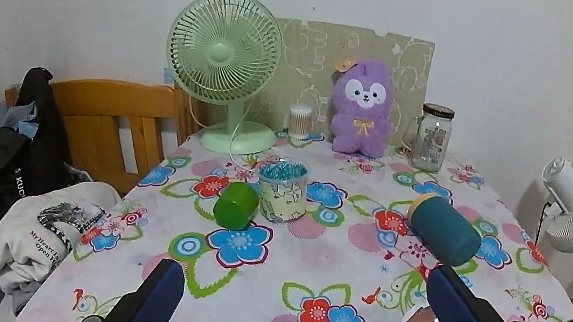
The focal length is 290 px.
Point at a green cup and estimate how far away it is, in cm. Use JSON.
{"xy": [235, 206], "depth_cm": 36.3}
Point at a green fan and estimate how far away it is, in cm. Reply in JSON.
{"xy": [224, 70], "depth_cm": 47.9}
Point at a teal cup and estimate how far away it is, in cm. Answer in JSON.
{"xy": [443, 229], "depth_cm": 34.9}
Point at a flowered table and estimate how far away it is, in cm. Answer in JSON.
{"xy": [253, 303], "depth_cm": 28.1}
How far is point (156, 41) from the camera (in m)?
0.650
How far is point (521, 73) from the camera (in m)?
0.607
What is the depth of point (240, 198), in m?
0.374
